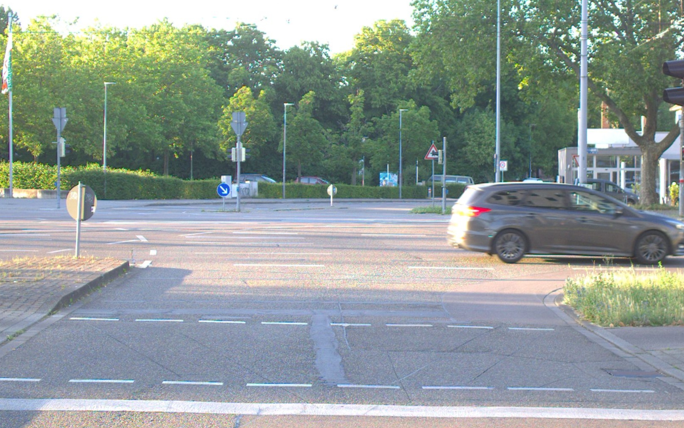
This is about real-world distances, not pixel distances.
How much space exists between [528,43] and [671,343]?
51.9 metres

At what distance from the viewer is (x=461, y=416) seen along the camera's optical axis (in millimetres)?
10123

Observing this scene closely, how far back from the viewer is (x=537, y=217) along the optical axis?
1047 inches

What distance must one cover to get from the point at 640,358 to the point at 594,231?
41.8 ft

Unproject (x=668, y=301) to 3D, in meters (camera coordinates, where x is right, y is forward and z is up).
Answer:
(4.17, 18.59, -1.12)

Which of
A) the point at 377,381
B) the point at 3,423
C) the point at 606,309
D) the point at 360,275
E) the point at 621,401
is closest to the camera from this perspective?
the point at 3,423

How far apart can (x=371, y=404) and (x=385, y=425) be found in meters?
1.04

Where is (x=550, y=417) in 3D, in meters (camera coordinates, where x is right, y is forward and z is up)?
(1.45, 10.11, -1.40)

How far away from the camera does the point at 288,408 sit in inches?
406

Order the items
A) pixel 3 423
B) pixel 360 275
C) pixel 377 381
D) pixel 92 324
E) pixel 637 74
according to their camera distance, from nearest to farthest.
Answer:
1. pixel 3 423
2. pixel 377 381
3. pixel 92 324
4. pixel 360 275
5. pixel 637 74

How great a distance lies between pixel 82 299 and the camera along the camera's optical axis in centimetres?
1748

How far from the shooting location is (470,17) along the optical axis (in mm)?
66484

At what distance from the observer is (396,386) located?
11.6 meters

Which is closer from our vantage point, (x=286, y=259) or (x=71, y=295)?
(x=71, y=295)

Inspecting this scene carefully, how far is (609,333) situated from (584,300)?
110 inches

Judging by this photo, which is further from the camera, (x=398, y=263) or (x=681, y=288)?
(x=398, y=263)

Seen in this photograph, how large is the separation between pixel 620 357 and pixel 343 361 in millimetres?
2834

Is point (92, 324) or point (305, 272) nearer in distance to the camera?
point (92, 324)

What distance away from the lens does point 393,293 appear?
20.5m

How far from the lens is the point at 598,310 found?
17097 mm

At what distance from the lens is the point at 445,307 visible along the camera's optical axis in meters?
18.4

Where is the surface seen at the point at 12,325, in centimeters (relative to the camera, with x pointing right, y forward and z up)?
(-338, 1496, -114)

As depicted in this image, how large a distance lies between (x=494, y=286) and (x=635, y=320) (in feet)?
18.2
